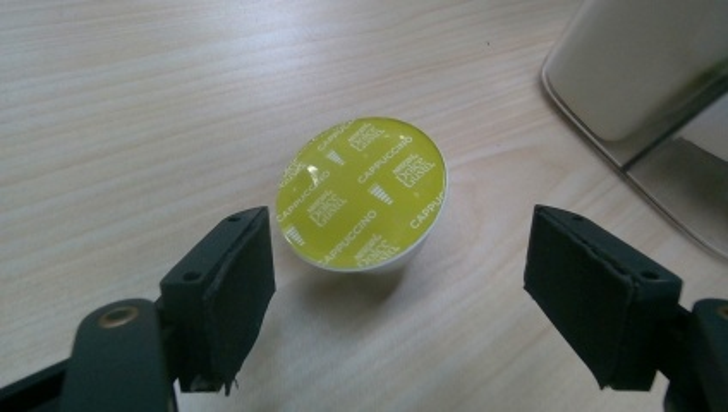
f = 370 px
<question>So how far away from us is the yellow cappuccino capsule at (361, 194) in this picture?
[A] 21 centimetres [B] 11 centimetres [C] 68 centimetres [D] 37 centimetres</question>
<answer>[B]</answer>
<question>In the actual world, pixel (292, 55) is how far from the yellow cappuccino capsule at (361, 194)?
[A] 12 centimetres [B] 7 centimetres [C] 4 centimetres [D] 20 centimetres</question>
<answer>[A]</answer>
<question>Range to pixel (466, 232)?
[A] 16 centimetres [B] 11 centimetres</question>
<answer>[A]</answer>
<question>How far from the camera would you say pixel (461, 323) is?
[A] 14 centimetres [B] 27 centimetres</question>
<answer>[A]</answer>
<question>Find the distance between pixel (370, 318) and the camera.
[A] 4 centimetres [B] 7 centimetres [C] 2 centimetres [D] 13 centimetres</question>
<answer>[D]</answer>
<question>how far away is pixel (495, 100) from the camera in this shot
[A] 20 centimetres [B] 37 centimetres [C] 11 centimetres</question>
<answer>[A]</answer>
